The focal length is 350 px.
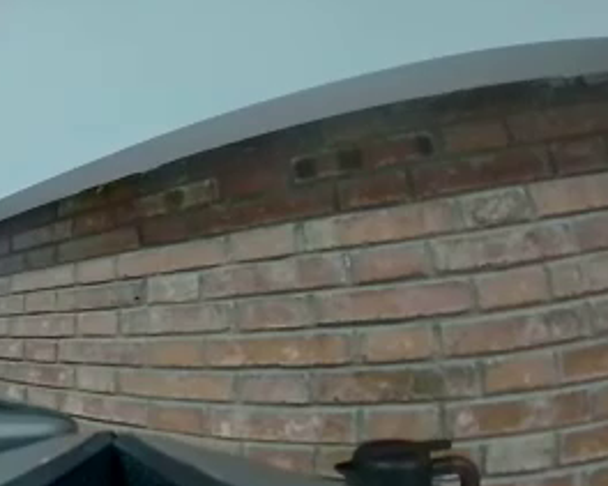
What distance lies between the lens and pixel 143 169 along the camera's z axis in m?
0.59

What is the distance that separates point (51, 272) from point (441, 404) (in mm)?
783

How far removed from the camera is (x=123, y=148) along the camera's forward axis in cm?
50.5

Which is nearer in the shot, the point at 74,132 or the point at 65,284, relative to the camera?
the point at 74,132

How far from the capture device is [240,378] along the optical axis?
0.55 metres

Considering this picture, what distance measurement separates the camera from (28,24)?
24.87 inches

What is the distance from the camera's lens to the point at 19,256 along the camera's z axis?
0.66 metres

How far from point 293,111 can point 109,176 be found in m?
0.35

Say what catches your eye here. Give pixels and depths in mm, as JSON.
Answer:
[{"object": "jug", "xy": [415, 475], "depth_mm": 365}]

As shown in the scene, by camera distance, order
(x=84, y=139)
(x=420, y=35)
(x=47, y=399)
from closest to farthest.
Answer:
1. (x=420, y=35)
2. (x=84, y=139)
3. (x=47, y=399)

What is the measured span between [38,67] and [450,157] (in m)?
0.83

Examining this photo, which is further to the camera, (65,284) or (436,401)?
(65,284)

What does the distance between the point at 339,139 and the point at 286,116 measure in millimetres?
108

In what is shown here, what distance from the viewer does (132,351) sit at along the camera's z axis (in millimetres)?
576

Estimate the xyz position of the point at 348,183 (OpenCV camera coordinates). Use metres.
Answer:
(0.073, -0.094, 0.593)

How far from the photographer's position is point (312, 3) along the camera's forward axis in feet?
1.67

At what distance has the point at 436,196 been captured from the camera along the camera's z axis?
22.56 inches

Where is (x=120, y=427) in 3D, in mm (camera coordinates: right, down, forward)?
(-316, 357, 545)
